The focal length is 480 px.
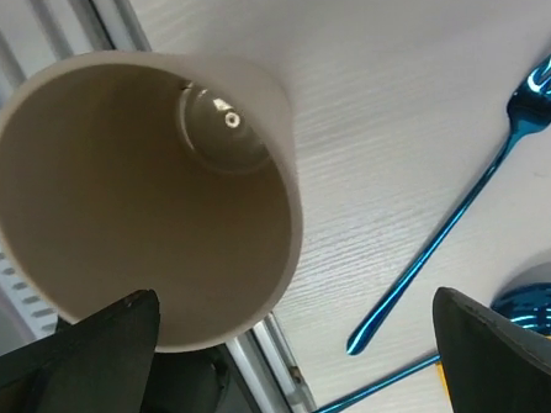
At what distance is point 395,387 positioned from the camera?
29.8 centimetres

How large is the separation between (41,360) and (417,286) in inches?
8.64

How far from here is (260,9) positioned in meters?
0.226

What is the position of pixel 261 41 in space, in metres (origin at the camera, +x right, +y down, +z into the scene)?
(-0.006, -0.077, 0.231)

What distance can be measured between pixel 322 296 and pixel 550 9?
18.0cm

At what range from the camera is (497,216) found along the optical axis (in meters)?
0.248

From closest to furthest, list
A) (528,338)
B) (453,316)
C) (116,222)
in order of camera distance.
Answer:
(528,338), (453,316), (116,222)

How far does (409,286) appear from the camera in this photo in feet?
0.884

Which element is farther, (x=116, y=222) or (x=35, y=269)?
(x=116, y=222)

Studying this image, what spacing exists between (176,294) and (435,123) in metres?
0.150

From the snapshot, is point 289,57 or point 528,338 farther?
point 289,57

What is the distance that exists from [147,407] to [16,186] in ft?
0.481

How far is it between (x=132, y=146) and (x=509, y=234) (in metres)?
0.194

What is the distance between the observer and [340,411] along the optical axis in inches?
12.12

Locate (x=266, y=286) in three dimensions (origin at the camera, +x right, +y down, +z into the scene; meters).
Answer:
(-0.002, 0.024, 0.141)

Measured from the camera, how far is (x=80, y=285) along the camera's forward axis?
5.95 inches

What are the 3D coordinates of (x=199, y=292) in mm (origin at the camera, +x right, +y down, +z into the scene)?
(-26, 29, 163)

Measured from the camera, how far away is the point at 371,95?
234mm

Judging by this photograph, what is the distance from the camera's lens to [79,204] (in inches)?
6.51

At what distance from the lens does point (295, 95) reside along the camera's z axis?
23.8 centimetres

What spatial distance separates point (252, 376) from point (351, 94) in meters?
0.185

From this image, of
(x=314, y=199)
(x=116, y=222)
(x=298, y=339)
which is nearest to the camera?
(x=116, y=222)

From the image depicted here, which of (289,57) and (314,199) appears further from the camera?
(314,199)
